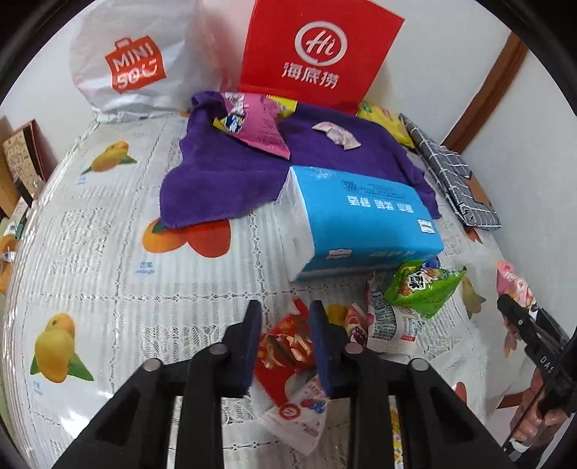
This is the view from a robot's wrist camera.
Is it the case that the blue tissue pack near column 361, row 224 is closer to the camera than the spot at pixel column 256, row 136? yes
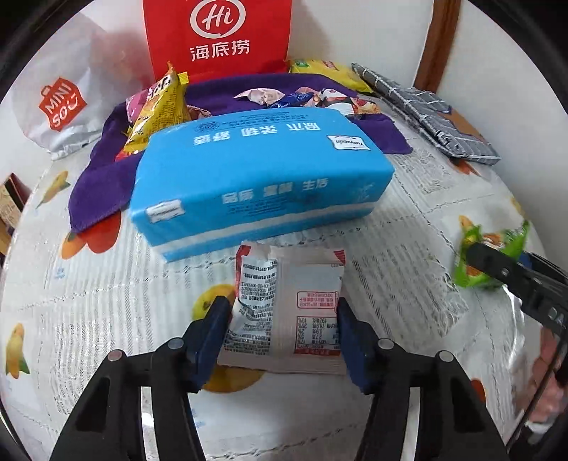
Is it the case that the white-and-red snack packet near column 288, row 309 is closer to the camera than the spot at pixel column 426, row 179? yes
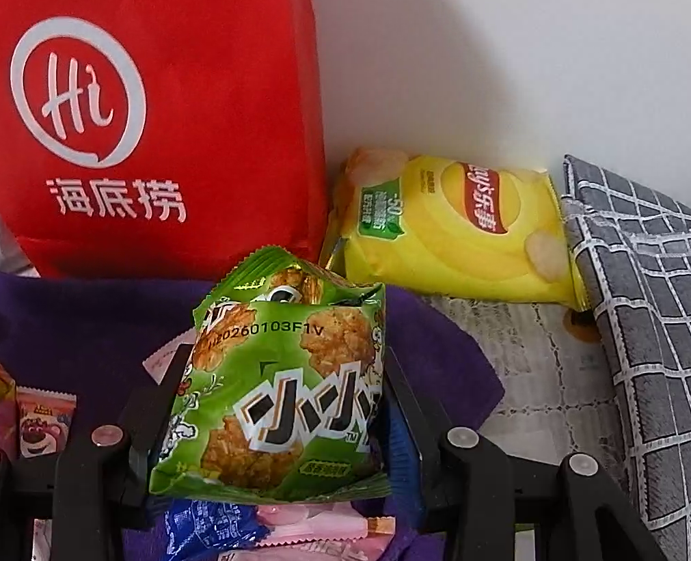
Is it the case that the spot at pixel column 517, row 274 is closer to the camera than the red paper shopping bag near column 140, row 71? no
